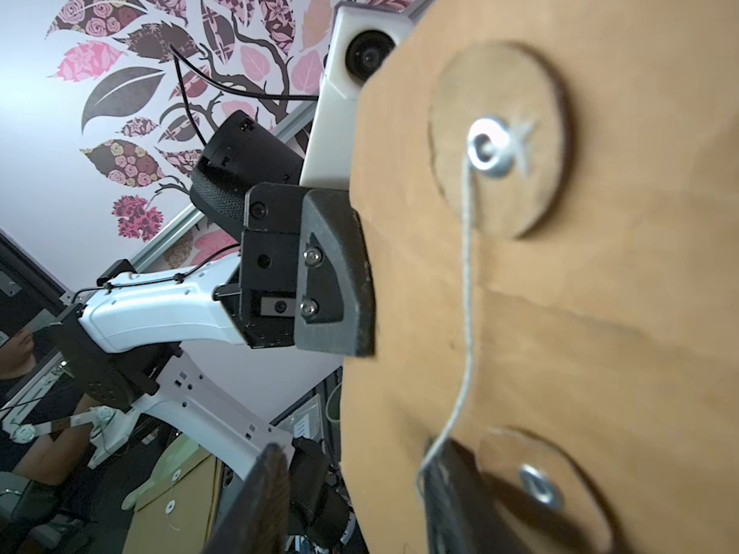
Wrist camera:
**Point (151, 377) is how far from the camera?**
44.5 centimeters

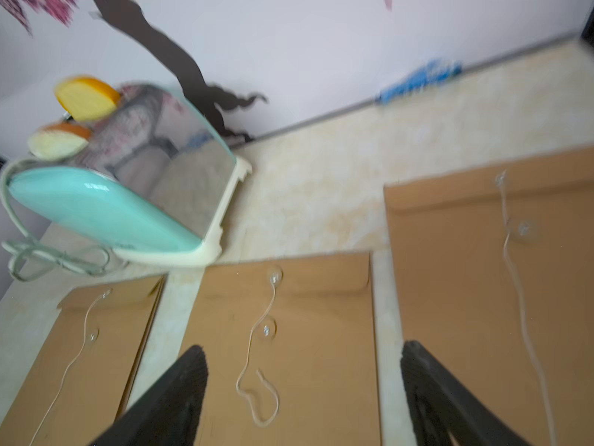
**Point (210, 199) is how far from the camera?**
36.0 centimeters

